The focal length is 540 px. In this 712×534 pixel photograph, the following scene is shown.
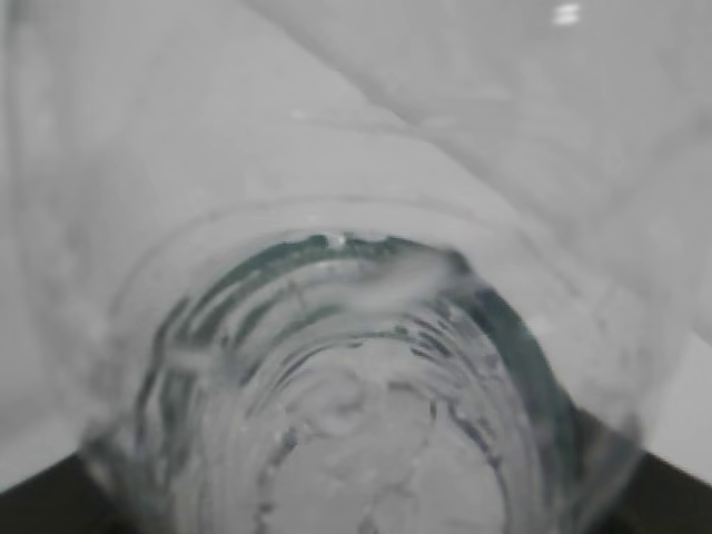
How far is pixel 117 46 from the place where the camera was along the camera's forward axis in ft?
1.080

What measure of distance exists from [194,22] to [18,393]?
0.237 metres

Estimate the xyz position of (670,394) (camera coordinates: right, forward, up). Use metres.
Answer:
(0.199, 0.352, -0.094)

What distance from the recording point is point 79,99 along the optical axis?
0.982 ft

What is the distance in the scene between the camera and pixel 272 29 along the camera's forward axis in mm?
349

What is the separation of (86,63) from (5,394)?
0.190 m

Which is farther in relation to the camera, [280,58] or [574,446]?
[280,58]

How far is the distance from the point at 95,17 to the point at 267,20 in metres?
0.104

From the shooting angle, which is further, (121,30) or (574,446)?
(121,30)

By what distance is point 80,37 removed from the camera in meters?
0.330

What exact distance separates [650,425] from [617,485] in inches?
11.98

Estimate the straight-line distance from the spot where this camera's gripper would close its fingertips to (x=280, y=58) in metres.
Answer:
0.255

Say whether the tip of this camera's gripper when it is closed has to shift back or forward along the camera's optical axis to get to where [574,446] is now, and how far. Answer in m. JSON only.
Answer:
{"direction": "back", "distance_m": 0.039}

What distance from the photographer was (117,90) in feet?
1.002

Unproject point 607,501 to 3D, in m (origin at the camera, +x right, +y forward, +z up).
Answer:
(0.030, 0.066, -0.031)

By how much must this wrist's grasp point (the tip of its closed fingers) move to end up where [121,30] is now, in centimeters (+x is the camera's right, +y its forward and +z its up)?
(-14.3, 21.5, 15.8)

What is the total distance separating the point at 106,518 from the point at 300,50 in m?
0.314

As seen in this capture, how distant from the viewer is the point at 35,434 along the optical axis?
22.2 cm

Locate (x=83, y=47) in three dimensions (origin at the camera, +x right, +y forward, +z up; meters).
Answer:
(-0.163, 0.326, 0.118)

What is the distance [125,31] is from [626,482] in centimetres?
35.7

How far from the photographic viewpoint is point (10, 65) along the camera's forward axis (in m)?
0.315

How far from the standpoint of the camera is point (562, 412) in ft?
0.287

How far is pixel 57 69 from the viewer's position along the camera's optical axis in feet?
1.035
